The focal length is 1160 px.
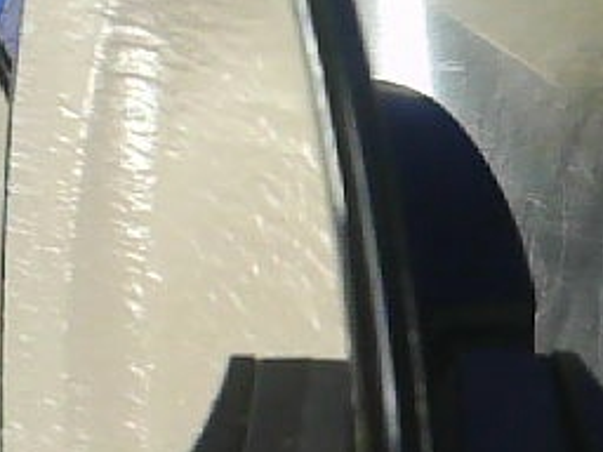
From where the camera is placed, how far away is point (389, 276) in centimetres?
9.4

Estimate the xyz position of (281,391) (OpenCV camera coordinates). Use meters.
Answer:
(-0.002, 0.015, 0.105)

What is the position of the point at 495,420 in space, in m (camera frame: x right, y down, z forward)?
(0.016, 0.016, 0.098)

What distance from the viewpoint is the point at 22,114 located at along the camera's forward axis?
263mm

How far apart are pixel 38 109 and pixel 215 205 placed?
2.48 inches

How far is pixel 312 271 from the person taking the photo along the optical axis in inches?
6.68

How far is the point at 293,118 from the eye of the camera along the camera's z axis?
7.35 inches

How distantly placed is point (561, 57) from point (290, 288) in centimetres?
24.8

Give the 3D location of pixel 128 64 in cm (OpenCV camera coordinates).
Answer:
(-3.5, -3.2, 23.5)

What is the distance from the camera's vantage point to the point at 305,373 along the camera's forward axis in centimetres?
10.6

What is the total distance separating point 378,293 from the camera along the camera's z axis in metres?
0.094

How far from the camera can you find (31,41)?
253 mm

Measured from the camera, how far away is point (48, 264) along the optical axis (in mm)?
262

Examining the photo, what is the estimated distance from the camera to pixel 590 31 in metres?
0.393

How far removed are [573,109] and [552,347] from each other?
8.2 cm
